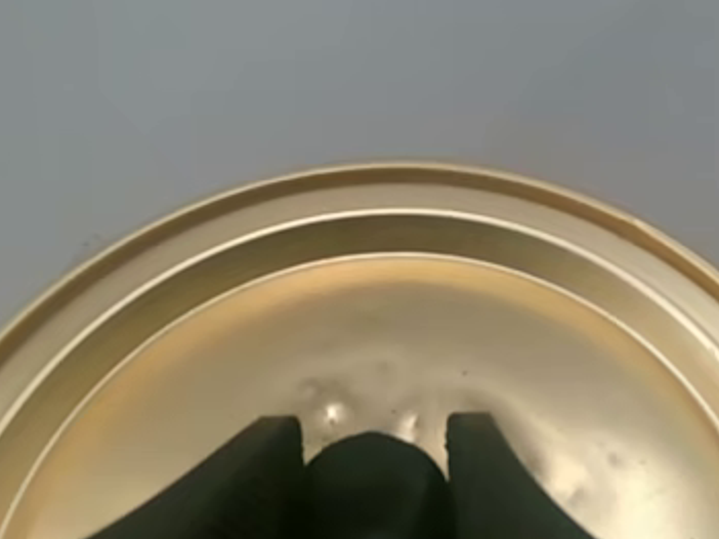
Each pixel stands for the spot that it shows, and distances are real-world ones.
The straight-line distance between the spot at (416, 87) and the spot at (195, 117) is 9 cm.
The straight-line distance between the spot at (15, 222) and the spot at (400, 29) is 18 cm.
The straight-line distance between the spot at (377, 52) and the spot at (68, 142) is 12 cm.
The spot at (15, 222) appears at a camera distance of 35 cm.
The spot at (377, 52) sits 31 cm from the camera.
